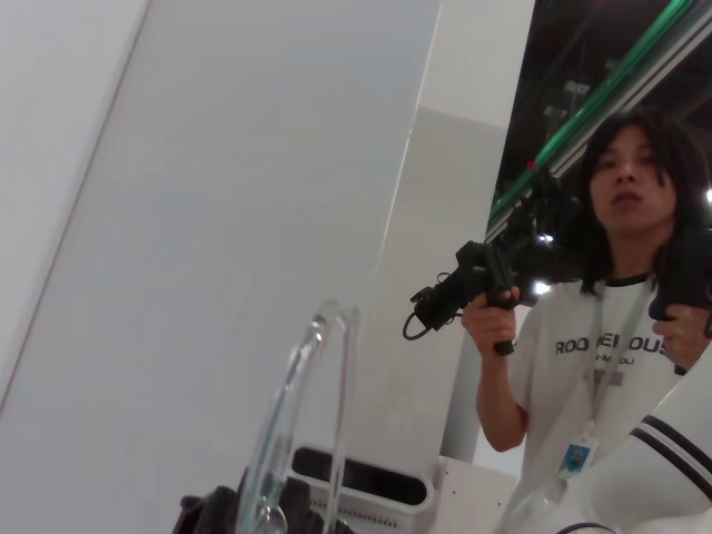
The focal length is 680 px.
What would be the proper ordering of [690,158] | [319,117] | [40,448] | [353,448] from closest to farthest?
[40,448]
[319,117]
[690,158]
[353,448]

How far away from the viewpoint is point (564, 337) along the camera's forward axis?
1.158 metres

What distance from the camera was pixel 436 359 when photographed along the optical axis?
193.3cm

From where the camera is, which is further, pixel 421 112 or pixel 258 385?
pixel 421 112

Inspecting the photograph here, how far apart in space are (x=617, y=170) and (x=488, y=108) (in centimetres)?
103.6

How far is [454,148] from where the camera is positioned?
6.728ft

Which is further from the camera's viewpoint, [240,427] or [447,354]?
[447,354]

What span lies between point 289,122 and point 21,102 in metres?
0.337

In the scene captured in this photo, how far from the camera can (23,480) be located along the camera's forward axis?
0.804 metres

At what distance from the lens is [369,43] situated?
0.950 metres

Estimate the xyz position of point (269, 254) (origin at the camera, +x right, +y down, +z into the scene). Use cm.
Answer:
(-10.2, -2.0, 87.8)

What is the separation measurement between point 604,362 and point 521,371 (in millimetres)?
191

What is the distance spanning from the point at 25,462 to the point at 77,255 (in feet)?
0.834

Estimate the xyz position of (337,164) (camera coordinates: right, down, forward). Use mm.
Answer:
(-15, -142, 908)

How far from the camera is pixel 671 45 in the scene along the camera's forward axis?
2.552 metres

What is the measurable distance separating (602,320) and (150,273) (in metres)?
0.717

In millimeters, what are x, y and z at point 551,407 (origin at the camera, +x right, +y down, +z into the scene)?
(341, 233, 1149)

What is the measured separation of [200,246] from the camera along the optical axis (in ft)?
2.865

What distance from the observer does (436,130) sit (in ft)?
6.787

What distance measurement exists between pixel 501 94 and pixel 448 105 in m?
0.166

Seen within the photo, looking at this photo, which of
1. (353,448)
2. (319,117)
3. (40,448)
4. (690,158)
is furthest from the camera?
(353,448)

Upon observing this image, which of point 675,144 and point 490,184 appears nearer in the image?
point 675,144

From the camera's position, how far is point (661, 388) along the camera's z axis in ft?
3.316
